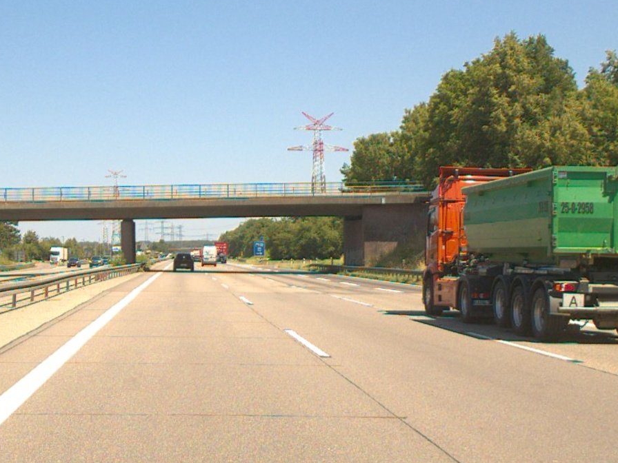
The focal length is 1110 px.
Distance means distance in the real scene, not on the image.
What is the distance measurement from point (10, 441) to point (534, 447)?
4255mm

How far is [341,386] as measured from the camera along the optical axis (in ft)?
43.2

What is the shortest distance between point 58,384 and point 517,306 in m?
12.8

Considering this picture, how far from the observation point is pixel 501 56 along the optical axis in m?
78.6

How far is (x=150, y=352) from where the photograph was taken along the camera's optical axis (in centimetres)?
1724

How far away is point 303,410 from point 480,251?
1843 centimetres

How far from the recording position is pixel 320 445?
9017mm

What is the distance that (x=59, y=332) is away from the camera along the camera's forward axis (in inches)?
835

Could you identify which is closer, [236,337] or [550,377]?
[550,377]

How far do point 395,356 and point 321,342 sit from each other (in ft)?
8.41

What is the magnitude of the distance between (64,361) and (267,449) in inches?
292

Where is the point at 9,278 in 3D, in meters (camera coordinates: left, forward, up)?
(9.00, 32.82, -1.34)

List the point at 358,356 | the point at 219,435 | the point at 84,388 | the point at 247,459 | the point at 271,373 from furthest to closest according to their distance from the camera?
the point at 358,356 > the point at 271,373 > the point at 84,388 > the point at 219,435 > the point at 247,459

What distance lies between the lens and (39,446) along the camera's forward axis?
8.65 metres

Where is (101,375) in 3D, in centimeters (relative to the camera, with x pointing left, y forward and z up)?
(263, 1396, -174)

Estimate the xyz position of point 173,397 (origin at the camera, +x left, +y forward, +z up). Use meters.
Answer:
(1.45, 11.85, -1.71)

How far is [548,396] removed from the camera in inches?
497

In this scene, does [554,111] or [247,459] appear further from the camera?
[554,111]

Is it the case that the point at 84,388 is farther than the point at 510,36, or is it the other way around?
the point at 510,36

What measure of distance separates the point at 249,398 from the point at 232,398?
0.20 m

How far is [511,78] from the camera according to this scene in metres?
77.6

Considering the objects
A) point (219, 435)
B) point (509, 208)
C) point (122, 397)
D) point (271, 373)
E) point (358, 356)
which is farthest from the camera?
point (509, 208)

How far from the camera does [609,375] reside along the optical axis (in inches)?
590
